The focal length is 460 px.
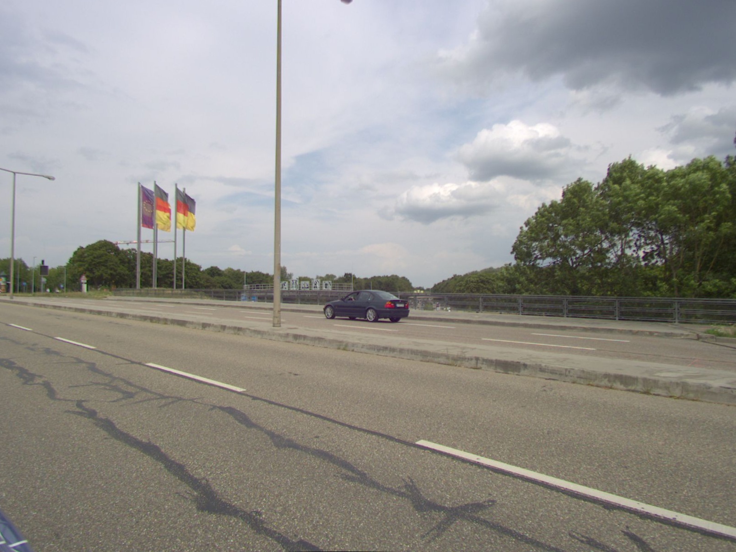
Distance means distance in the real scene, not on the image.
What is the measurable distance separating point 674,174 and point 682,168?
147cm

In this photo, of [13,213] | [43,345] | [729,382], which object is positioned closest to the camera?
[729,382]

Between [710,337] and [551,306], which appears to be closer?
[710,337]

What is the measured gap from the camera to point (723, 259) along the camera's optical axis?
22.0m

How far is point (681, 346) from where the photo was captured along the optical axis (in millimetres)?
13086

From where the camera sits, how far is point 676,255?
2461cm

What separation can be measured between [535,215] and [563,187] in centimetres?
389

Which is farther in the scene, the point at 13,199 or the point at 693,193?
the point at 13,199

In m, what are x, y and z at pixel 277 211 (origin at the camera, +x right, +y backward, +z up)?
(-2.49, -12.48, 1.71)

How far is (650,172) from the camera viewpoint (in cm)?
2084

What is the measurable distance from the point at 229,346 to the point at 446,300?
1846 centimetres

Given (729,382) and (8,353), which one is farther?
(8,353)

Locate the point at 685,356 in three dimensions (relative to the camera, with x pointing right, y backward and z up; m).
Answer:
(7.14, -10.74, -1.76)

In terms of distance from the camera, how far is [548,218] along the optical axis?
25442 millimetres

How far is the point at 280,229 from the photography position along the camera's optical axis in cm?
1255

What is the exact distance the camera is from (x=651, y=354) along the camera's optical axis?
1072cm

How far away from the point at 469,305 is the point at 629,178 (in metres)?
9.95

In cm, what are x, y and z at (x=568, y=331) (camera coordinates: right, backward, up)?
(775, -1827, -211)

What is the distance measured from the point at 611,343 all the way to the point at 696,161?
1123 centimetres

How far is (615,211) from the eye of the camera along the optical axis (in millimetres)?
23314

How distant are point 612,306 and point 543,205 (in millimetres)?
7098

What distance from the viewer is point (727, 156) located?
2173 cm

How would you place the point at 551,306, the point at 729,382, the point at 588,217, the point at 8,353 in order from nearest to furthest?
the point at 729,382 < the point at 8,353 < the point at 588,217 < the point at 551,306
